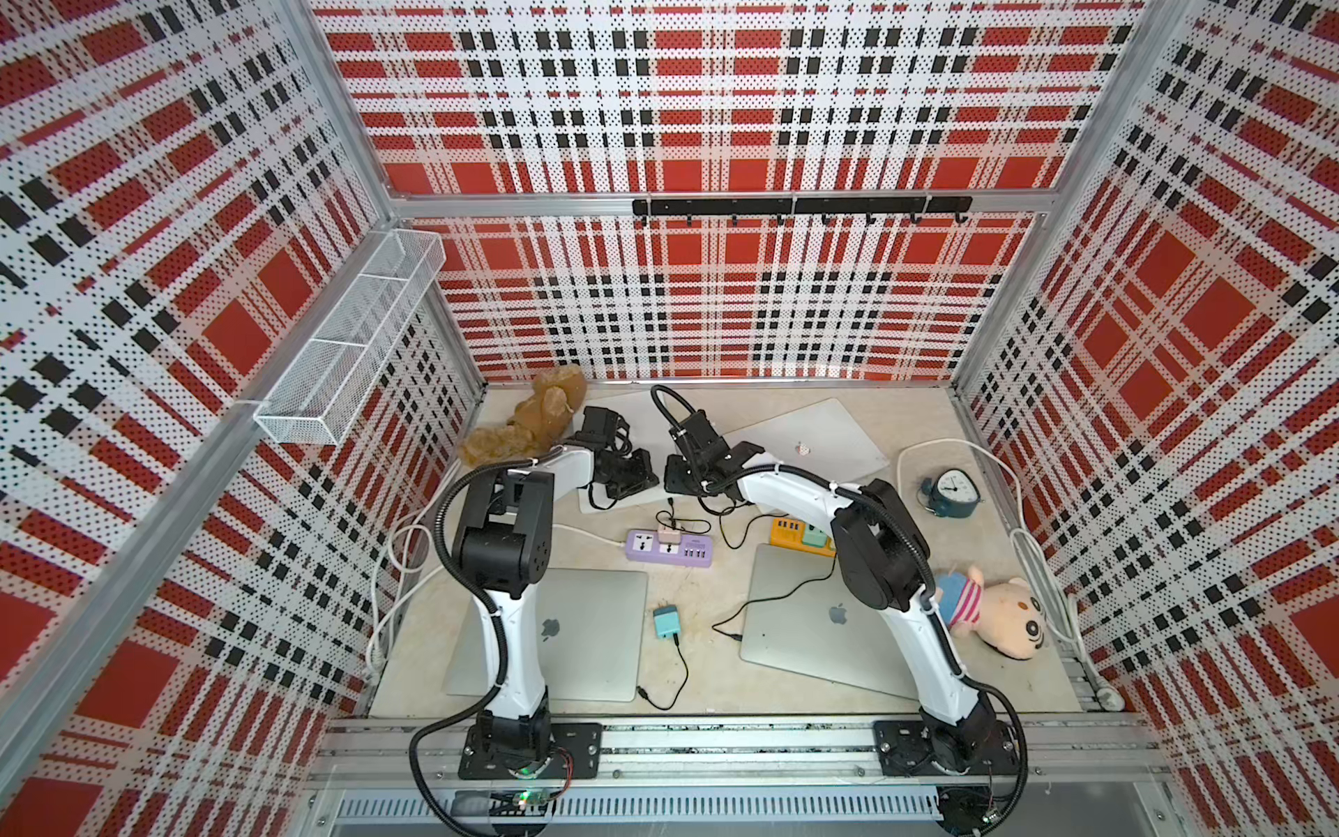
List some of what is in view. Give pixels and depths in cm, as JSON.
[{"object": "teal alarm clock", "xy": [952, 492], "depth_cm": 98.7}, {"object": "white wire basket shelf", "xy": [323, 392], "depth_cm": 70.3}, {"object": "purple power strip", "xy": [642, 545], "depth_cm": 93.6}, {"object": "black hook rail", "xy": [731, 208], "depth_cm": 89.7}, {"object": "white cable of orange strip", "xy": [945, 439], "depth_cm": 112.1}]
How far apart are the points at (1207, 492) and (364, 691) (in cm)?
128.7
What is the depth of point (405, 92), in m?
0.789
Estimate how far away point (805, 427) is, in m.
1.139
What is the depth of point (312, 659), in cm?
74.5
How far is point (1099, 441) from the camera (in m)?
0.856
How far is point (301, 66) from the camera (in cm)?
73.4
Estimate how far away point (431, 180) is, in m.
0.891
